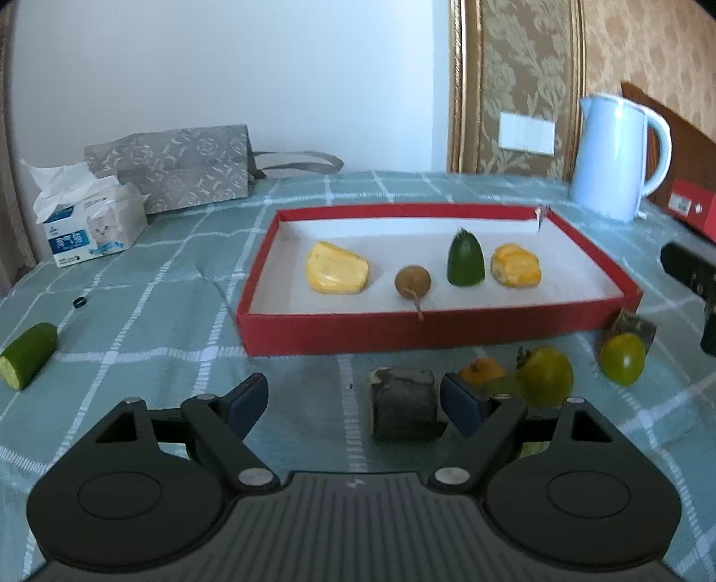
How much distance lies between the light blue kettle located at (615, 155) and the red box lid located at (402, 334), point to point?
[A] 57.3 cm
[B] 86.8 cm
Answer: A
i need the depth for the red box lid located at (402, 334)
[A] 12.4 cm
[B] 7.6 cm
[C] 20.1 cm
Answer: C
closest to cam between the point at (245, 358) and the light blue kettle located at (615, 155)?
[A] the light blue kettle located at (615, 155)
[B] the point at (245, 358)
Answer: B
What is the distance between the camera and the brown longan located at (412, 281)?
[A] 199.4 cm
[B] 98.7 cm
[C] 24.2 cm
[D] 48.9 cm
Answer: C
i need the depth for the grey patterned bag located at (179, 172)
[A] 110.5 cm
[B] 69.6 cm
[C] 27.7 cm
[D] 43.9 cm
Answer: D
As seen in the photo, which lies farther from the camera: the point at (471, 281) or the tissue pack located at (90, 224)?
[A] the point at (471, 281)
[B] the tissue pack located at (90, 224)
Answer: B
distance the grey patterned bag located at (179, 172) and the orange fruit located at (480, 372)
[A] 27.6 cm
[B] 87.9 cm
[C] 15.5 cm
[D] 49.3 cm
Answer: D
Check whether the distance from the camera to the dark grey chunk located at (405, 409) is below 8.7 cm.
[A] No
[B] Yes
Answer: A
